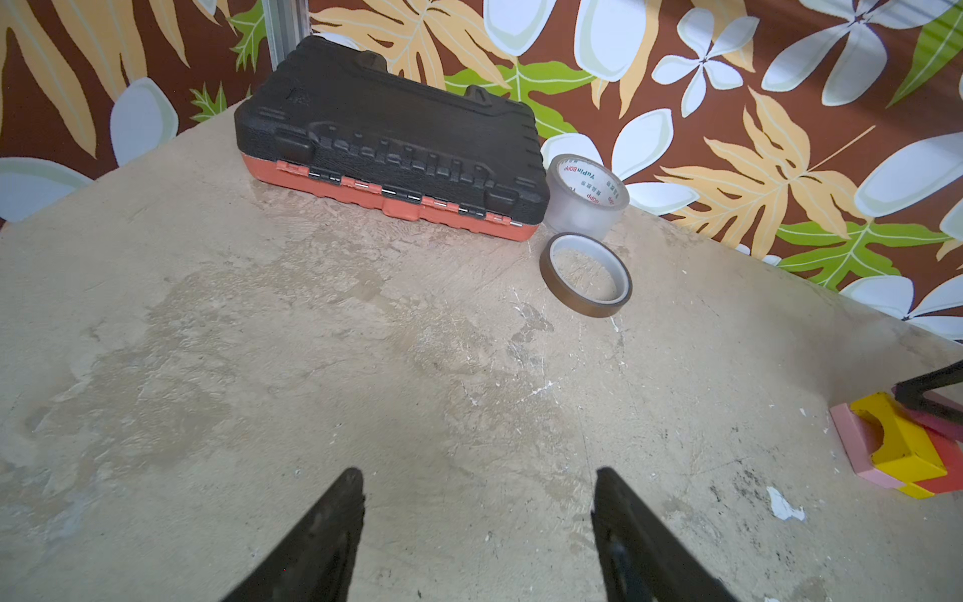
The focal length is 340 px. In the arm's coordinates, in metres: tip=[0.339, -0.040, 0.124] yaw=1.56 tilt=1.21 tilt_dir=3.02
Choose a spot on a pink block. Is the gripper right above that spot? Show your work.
Pink block: at (860, 437)
Going straight down, the gripper lands at: (416, 552)
Gap right in the picture ~ 0.377 m
Gap up in the picture ~ 0.081 m
Picture right, in the arm's axes = (cos(yaw), sin(yaw)) = (cos(1.56), sin(1.56)) = (0.011, 1.000)
Picture up, in the arm's axes = (-sin(yaw), cos(yaw)) = (-1.000, 0.011)
Move = gap right * picture right + gap up * picture up = 0.377 * (0.011, 1.000) + 0.081 * (-1.000, 0.011) = (-0.077, 0.378) m
Goal = tip + move = (0.339, -0.040) + (-0.077, 0.378) = (0.262, 0.338) m
Distance to move = sqrt((-0.077)**2 + 0.378**2) = 0.386 m
Lined up (within 0.02 m)? 0.386 >= 0.02, so no
